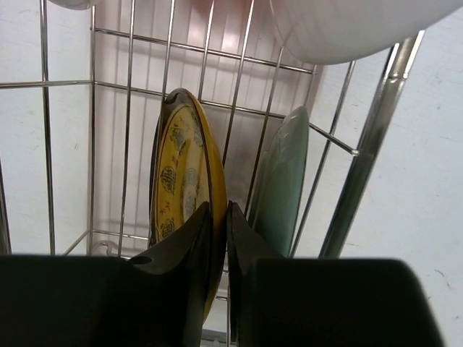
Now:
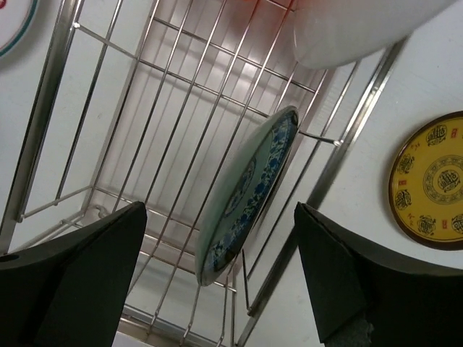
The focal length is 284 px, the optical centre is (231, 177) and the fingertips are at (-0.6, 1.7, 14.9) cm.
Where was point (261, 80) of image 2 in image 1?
[244, 68]
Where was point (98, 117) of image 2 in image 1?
[75, 148]
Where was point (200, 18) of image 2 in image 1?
[154, 15]
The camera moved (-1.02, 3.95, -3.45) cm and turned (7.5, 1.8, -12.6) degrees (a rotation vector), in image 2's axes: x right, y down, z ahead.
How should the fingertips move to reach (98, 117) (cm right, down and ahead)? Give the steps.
Same point in image 1: (75, 148)
Lens distortion: small
Corrected for the turn = (75, 148) rotated by (-7.5, -1.8, 12.6) degrees = (71, 150)
Shift in y = 150 - 117 = 33 px
Pixels from centre = 150 - 177 = -27 px
Depth = (focal length * move down - pixels from centre * move ahead) / shift = (284 * 3.95 - (-27) * (-3.45)) / 33 = (1121.8 - 93.15) / 33 = 1028.65 / 33 = 31.2 cm
Right of the camera ~ -14.8 cm
Down from the camera ~ -6.7 cm
Offset = (right, down, depth) - fingertips = (-14.8, -6.7, 31.2) - (-0.6, 1.7, 14.9) = (-14.2, -8.4, 16.3) cm
Between the fingers? no
